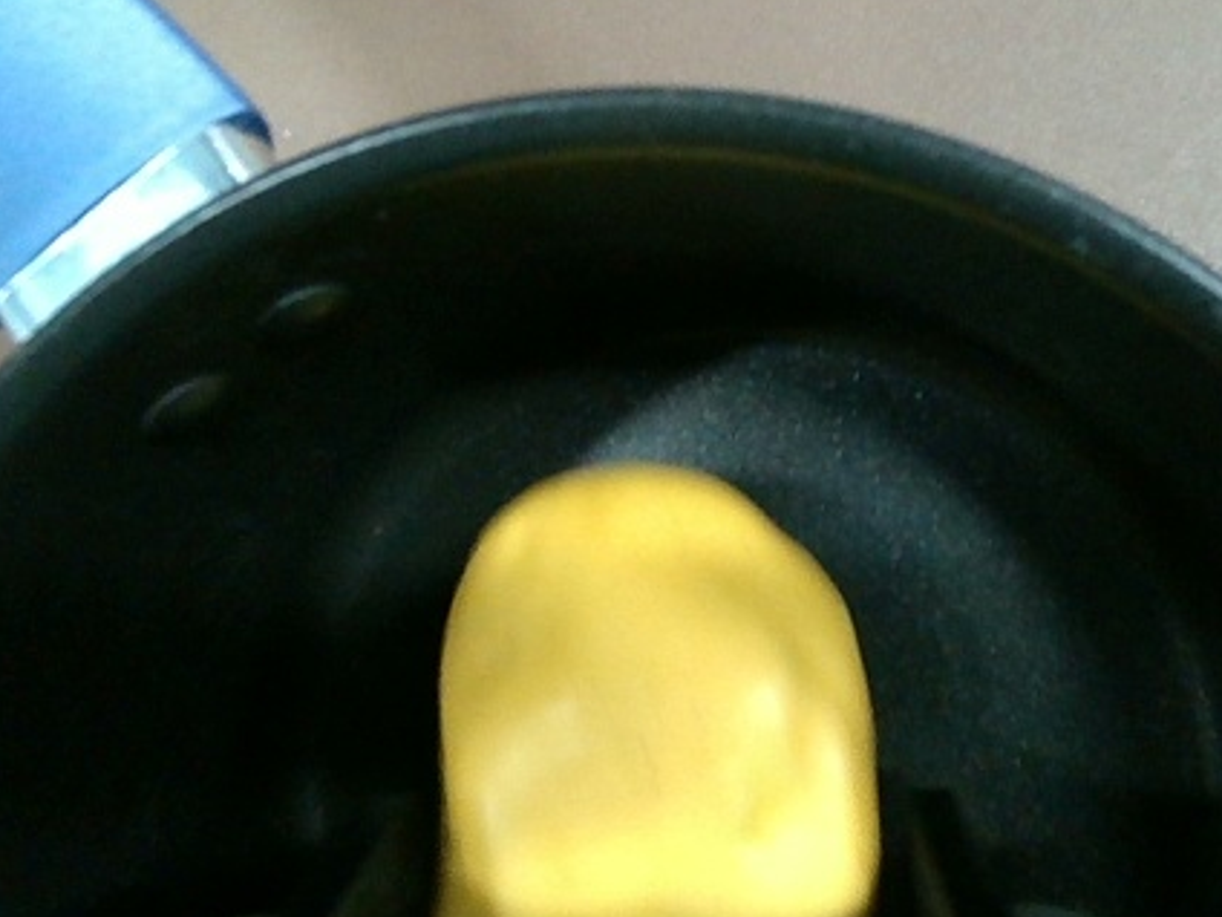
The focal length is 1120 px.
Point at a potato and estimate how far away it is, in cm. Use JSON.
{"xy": [658, 785], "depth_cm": 12.7}
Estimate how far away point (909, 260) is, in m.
0.12
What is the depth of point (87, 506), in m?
0.12
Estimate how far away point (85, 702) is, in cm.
12.7
